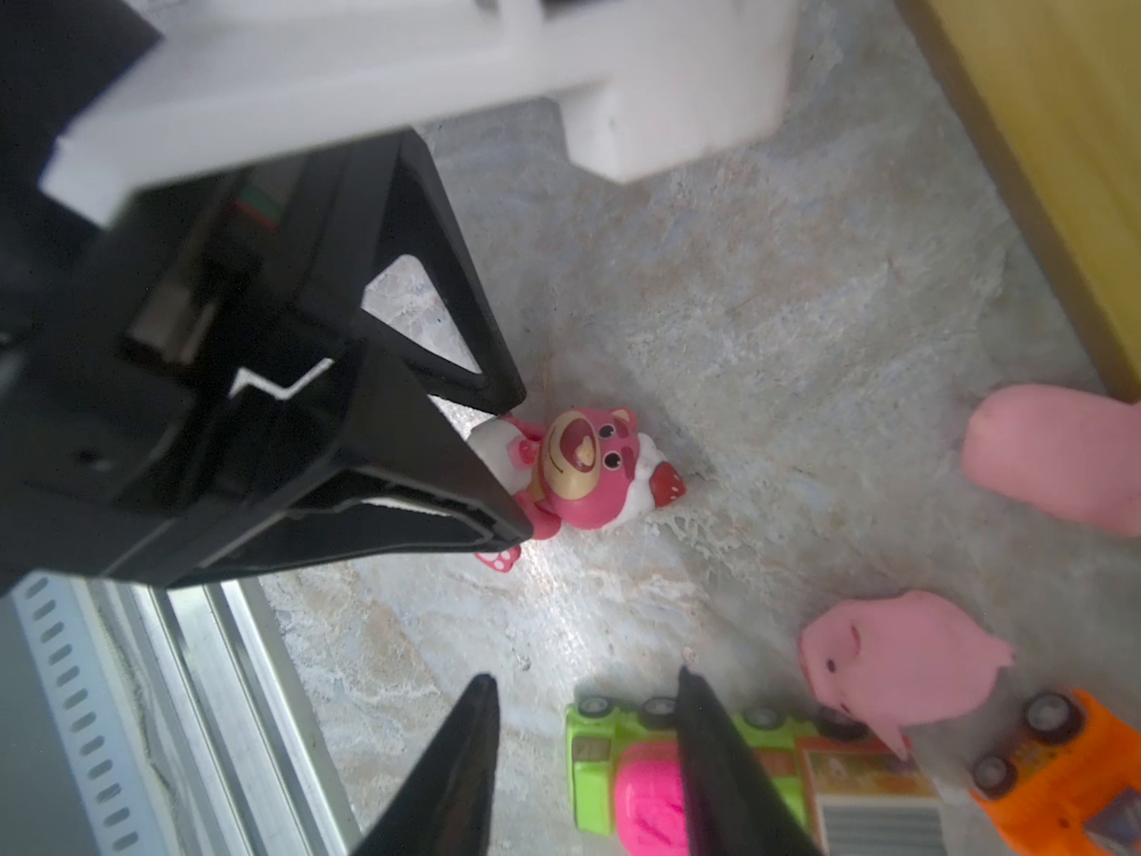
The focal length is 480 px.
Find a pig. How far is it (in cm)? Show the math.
Position in the image: (901, 664)
Edge pixels: (855, 718), (943, 598)
Apparent span = √((943 − 855)² + (718 − 598)²) = 149 px
Real span ≈ 3.9 cm
Distance = focal length × real span / apparent span = 480 × 3.9 / 149 = 12.6 cm
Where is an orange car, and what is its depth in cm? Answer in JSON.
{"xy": [1082, 789], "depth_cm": 12.1}
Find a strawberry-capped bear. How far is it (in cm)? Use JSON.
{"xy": [582, 471], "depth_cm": 13.7}
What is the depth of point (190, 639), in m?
0.216
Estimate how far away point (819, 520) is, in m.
0.154
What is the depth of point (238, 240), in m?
0.064
